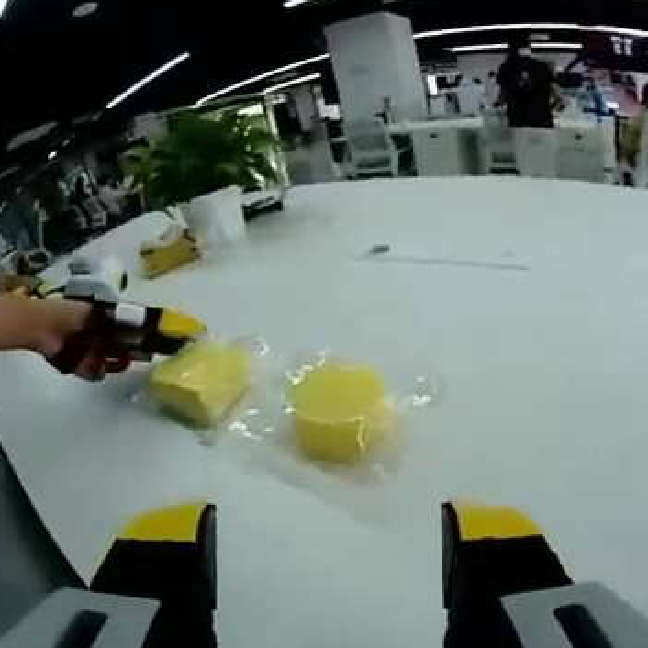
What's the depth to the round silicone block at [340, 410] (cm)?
27.7

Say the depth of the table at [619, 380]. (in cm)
27.2

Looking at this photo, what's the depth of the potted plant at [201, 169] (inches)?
29.8

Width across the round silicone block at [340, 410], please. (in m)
0.075

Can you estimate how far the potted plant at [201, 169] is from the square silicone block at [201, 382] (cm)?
59.9

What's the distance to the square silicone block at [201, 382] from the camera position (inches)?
13.5

